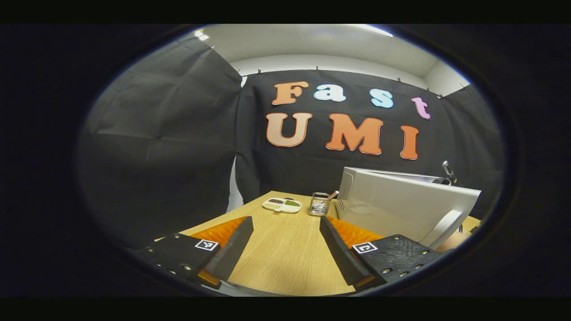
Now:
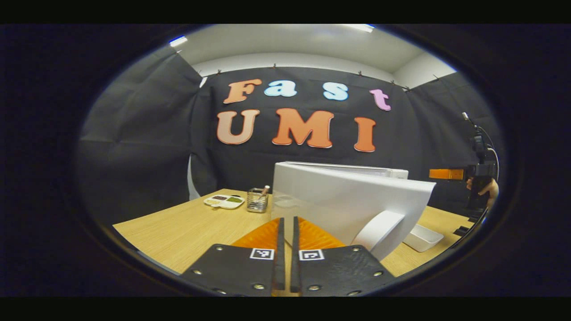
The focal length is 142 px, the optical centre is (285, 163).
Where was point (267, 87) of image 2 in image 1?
[315, 91]
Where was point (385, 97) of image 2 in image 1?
[425, 105]
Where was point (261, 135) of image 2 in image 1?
[313, 139]
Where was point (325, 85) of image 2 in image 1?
[372, 92]
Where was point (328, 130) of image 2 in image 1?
[378, 137]
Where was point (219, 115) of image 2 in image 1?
[268, 116]
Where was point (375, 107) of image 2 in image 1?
[417, 115]
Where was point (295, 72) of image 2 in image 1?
[339, 76]
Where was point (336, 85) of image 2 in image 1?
[381, 92]
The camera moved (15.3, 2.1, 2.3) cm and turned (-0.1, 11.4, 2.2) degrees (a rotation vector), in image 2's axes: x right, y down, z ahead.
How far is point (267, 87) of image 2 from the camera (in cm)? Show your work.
Same point in image 1: (315, 91)
Lens distortion: too large to triangulate
Estimated depth ≈ 89.8 cm
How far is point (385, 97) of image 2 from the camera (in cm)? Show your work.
Same point in image 1: (425, 105)
Lens distortion: too large to triangulate
Estimated depth ≈ 77.0 cm
